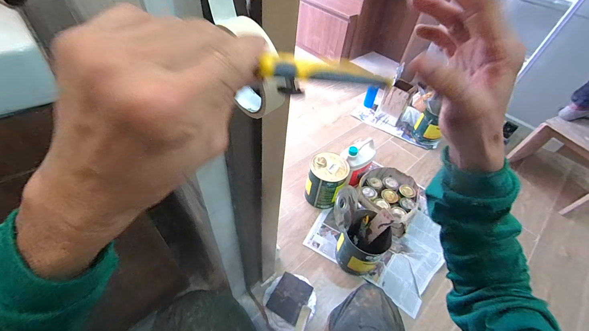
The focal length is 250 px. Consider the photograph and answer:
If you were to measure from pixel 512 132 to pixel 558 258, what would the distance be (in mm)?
891

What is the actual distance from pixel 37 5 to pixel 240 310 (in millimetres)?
882

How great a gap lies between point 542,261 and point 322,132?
120.2 centimetres

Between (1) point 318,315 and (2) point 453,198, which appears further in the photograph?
(1) point 318,315

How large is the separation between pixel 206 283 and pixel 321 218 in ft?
1.699

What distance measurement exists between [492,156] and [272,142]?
287 millimetres

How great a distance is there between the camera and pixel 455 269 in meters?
0.355

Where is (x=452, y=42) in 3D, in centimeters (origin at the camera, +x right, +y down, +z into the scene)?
(15.6, -12.1, 24.9)

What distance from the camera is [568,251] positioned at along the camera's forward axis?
3.617ft

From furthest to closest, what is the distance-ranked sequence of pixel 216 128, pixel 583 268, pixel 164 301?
pixel 583 268 → pixel 164 301 → pixel 216 128

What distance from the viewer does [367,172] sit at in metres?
1.175

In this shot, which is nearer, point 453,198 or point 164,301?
point 453,198

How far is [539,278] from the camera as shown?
1.130 meters

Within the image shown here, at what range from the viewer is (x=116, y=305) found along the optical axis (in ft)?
2.582

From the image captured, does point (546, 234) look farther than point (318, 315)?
Yes

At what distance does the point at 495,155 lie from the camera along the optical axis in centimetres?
23.6

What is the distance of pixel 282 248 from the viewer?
1.015 metres

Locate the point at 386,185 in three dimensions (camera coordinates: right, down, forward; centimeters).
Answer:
(42.1, 9.3, 115.9)

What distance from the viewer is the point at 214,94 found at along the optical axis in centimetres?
12.0

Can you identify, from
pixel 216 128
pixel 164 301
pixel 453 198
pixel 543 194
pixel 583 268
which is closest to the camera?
pixel 216 128

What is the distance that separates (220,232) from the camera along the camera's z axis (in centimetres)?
54.1

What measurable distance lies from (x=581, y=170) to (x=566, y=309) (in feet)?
3.121

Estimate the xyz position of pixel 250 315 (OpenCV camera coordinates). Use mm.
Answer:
(-151, 516, 869)
